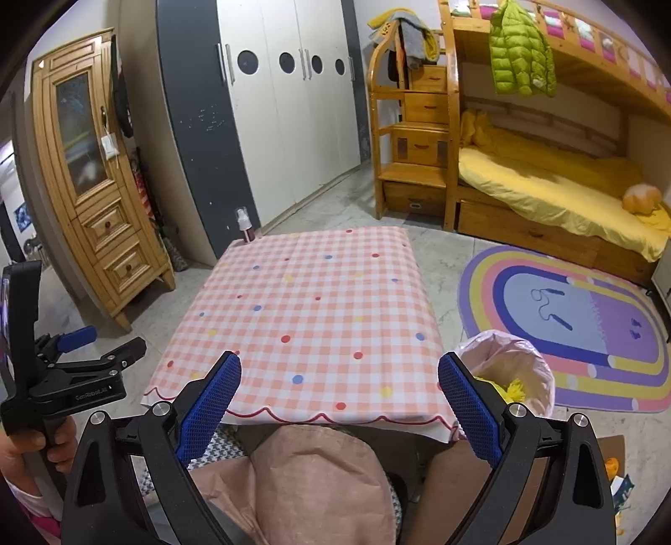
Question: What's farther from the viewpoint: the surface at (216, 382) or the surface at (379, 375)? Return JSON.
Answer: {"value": "surface at (379, 375)"}

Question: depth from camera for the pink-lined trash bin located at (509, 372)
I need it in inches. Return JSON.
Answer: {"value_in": 20}

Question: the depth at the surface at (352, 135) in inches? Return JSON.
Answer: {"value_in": 88}

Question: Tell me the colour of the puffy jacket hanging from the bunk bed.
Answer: The puffy jacket is bright lime green.

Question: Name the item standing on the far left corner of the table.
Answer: a small pump or spray bottle

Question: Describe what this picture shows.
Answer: A bedroom with a wooden bunk bed, a table under a pink and white checked cloth, a wooden cabinet, white wardrobe doors and a colourful oval rug, seen past black gripper jaws with blue pads.

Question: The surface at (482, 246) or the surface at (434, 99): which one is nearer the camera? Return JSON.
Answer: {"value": "surface at (482, 246)"}

